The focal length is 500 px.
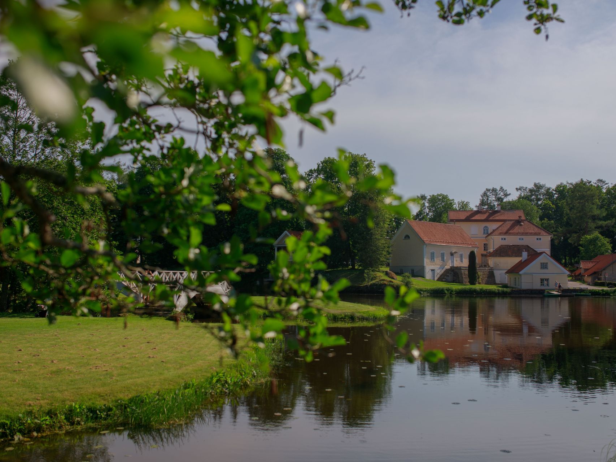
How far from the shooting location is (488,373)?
509 inches

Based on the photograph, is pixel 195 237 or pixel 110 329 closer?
pixel 195 237

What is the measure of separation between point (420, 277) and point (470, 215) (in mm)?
19227

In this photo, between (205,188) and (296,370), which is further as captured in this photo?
(296,370)

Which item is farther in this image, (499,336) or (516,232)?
(516,232)

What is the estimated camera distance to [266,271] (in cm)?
3936

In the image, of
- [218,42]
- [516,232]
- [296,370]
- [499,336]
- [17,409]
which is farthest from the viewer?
[516,232]

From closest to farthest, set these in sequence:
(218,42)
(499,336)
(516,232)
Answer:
(218,42), (499,336), (516,232)

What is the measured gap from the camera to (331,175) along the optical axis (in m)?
52.8

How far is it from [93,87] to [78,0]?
0.27 metres

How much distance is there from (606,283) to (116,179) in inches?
2070

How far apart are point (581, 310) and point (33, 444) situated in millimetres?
30959

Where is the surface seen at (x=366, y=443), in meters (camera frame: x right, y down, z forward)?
(0.92, 3.38, 7.90)

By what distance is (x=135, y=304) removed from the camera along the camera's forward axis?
124 inches

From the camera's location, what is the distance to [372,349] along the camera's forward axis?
1517cm

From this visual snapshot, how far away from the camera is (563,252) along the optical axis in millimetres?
77770

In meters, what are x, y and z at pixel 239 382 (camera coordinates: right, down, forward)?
(-1.45, 3.19, 10.55)

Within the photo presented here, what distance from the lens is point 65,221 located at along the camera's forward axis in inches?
777

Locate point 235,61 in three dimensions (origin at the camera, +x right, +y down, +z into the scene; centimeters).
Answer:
(-39, -91, 268)

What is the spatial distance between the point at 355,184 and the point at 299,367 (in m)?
10.9

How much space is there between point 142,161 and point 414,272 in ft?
172

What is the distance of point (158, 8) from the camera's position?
117 cm

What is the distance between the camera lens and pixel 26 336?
42.4 ft
